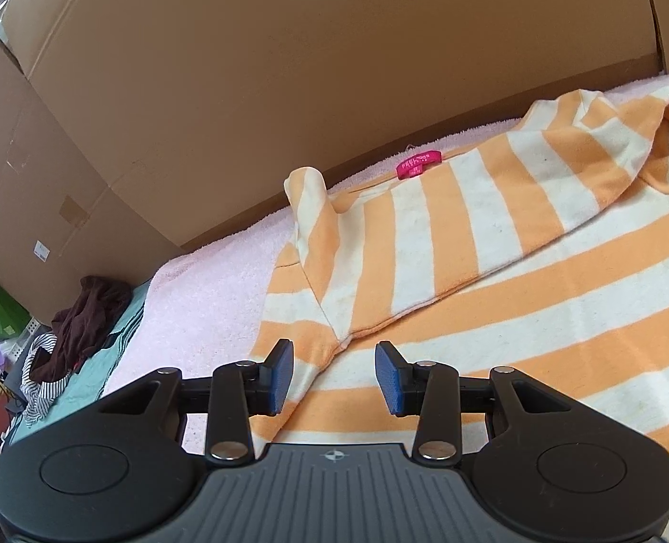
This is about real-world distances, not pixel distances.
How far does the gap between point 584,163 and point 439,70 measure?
16.4 cm

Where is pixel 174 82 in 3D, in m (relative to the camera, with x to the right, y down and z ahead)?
(-0.166, -0.194, 0.298)

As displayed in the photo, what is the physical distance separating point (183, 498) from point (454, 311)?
15.1 centimetres

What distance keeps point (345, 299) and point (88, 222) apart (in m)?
0.547

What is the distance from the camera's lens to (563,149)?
0.548 feet

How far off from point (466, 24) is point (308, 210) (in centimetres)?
21.0

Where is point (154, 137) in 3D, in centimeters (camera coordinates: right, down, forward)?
(-20.9, -15.5, 35.1)

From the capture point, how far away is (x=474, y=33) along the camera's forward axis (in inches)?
9.09

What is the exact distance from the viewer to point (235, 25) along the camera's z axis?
0.823 ft

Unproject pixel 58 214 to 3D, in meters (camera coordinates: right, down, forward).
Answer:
(-0.526, -0.105, 0.514)

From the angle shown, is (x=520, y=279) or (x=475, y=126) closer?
(x=520, y=279)

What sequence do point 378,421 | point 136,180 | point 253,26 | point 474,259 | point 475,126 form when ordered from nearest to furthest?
point 378,421
point 474,259
point 253,26
point 475,126
point 136,180

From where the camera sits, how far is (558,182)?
0.559ft

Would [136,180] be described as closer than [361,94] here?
No

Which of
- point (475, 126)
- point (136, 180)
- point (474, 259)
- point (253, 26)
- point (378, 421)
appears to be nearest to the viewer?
point (378, 421)

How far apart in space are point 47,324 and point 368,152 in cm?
118.0

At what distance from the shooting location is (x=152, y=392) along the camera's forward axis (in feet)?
0.259

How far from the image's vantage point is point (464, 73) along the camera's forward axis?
26.1 centimetres

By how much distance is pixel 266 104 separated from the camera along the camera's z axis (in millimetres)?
312

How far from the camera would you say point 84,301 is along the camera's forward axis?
0.597m

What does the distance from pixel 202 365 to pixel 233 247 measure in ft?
0.559

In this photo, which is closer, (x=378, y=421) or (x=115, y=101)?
(x=378, y=421)

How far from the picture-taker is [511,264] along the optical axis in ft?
0.547
